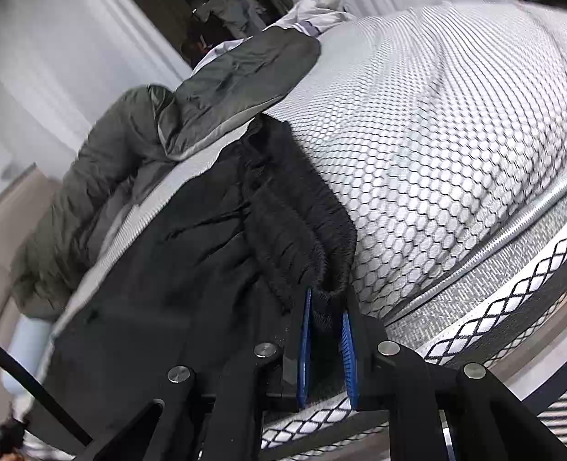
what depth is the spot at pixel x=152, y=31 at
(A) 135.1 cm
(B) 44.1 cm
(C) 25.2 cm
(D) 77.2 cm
A
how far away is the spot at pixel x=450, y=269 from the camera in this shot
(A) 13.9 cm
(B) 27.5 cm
A
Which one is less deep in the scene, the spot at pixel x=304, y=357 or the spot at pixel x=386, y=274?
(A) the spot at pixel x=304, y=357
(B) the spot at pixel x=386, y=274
A
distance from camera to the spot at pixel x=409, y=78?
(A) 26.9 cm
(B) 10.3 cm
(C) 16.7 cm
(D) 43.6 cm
A
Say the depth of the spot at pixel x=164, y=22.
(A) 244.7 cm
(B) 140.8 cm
A
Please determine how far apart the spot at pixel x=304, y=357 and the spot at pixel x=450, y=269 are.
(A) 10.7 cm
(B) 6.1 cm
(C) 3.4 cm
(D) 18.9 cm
A
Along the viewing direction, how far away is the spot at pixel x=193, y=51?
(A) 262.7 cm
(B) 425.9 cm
A
